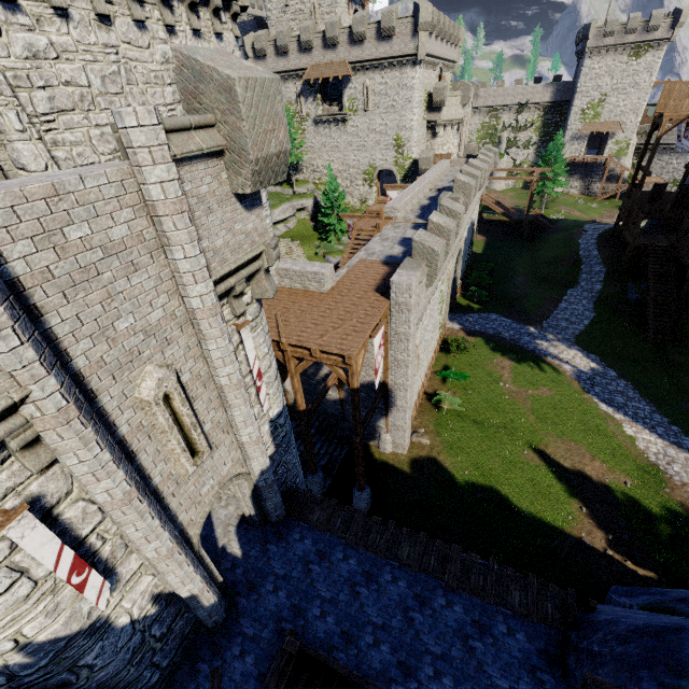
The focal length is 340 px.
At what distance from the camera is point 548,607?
891 centimetres

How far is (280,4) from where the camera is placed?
4097 centimetres

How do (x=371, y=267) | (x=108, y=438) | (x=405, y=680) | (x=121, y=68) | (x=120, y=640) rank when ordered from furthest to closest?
(x=371, y=267) → (x=121, y=68) → (x=405, y=680) → (x=120, y=640) → (x=108, y=438)

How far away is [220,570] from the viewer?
33.5ft

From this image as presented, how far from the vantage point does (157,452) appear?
6770mm

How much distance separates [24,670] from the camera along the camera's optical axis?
18.4 feet

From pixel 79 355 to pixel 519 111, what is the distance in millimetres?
76776

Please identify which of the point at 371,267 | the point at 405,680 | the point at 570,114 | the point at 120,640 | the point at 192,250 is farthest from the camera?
the point at 570,114

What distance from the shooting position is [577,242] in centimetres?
3769

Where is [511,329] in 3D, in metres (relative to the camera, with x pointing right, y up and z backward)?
(14.37, 1.25, -29.58)

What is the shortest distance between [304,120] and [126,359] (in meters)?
45.5

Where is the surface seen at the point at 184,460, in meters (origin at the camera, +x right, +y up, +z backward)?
(-3.38, -2.44, -7.27)

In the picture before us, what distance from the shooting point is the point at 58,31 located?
24.2ft

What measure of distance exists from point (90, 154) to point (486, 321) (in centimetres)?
2956

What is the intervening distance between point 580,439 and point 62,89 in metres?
26.1

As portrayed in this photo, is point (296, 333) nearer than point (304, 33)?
Yes

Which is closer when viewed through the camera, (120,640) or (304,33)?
(120,640)

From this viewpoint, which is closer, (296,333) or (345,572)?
(345,572)

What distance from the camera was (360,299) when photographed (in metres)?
14.9

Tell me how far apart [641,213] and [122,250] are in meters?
39.1

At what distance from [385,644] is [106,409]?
857 cm

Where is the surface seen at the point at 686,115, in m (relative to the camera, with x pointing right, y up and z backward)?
(27.73, 18.56, -27.95)

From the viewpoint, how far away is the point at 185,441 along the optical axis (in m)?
7.25
